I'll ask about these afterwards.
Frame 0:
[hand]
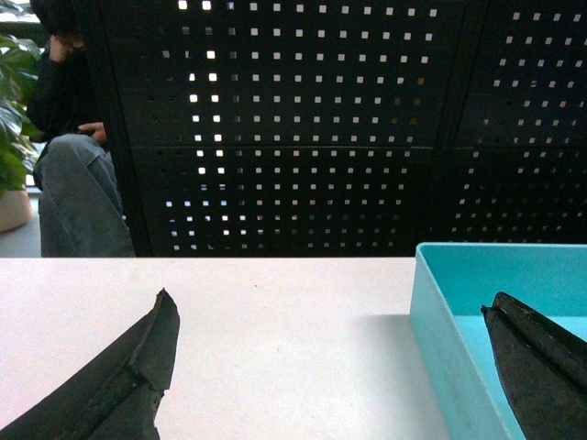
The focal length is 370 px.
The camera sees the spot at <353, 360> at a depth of 39 cm.
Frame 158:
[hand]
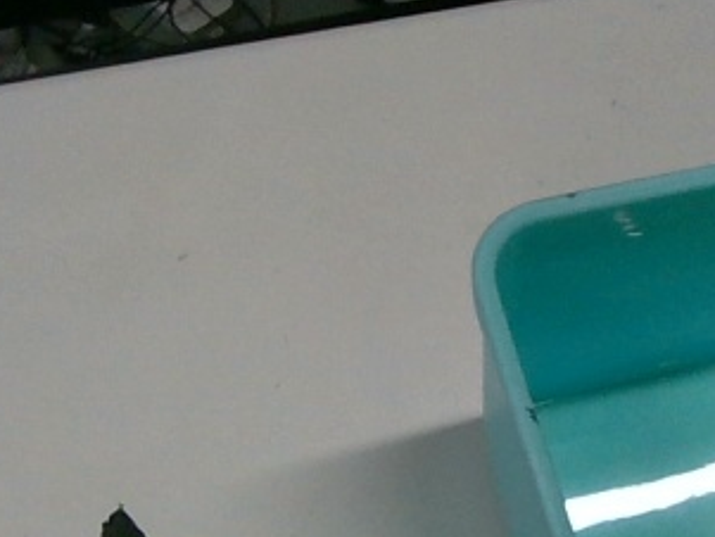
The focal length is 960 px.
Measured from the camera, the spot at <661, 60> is 32 cm away.
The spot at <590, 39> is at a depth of 33 cm.
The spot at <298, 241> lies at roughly 29 cm from the camera.
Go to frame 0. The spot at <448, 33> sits 63 cm from the camera.
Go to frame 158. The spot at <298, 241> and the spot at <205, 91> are 6 cm apart.
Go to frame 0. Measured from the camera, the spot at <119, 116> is 67 cm away.
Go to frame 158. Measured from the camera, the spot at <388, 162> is 30 cm away.
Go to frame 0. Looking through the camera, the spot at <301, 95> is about 67 cm away.
